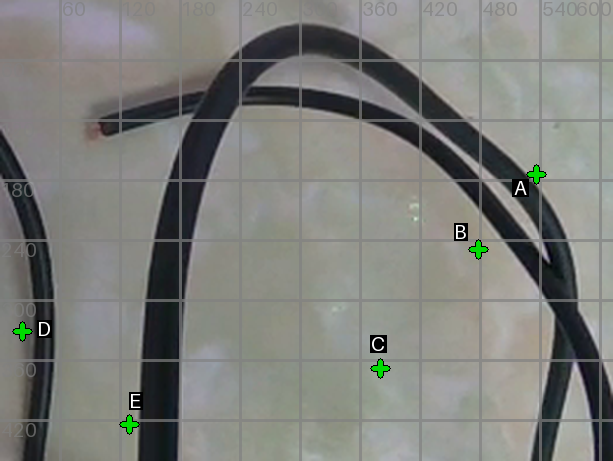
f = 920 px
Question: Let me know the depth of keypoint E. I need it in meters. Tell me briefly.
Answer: Around 0.147 m.

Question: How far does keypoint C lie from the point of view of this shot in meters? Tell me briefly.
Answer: Its depth is about 0.175 m.

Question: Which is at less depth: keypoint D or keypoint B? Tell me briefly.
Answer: That's keypoint D.

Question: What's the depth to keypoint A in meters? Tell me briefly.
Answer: Somewhere near 0.196 m.

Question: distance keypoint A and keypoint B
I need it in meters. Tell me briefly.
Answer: Looks like 0.022 m.

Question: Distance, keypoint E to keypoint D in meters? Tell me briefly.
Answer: I'd say 0.024 m.

